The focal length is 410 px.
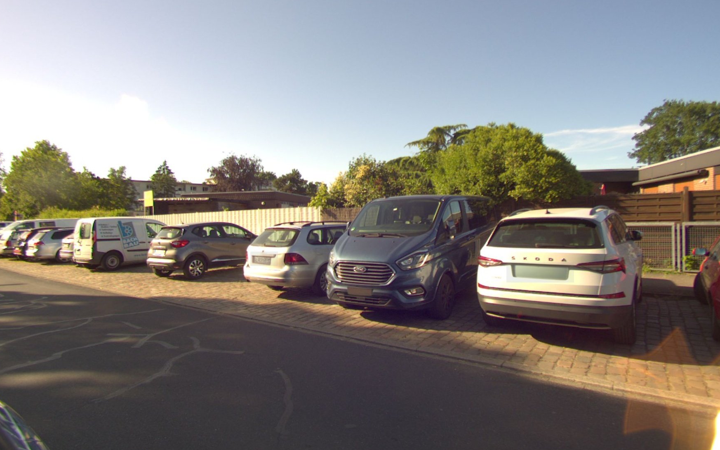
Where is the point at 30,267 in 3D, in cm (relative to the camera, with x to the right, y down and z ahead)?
(-1340, 170, 1613)

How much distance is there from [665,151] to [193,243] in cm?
6996

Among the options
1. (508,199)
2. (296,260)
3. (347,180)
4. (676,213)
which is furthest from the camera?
(347,180)

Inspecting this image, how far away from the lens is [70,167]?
46.9 meters

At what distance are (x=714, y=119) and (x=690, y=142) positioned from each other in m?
7.07

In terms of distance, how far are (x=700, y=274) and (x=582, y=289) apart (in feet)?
13.6

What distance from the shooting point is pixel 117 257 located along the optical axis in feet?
44.8

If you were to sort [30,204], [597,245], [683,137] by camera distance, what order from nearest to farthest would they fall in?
[597,245] → [30,204] → [683,137]

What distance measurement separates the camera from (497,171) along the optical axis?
12100 mm

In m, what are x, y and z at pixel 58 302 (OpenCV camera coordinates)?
(-6.10, 1.53, 8.07)

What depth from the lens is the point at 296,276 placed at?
7773 mm

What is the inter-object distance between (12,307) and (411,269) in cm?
756

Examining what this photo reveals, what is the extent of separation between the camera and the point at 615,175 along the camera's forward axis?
64.4ft

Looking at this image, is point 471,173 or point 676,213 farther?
point 471,173

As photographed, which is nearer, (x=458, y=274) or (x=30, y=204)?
(x=458, y=274)

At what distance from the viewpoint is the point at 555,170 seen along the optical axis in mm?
10840

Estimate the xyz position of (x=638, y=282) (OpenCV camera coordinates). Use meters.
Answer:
(2.95, 0.59, 4.53)

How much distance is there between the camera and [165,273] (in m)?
12.1

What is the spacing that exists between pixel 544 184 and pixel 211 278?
927cm

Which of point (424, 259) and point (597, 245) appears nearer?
point (597, 245)

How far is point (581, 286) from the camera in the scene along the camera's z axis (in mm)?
4648

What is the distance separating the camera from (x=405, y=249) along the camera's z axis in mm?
6029

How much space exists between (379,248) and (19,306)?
23.0ft
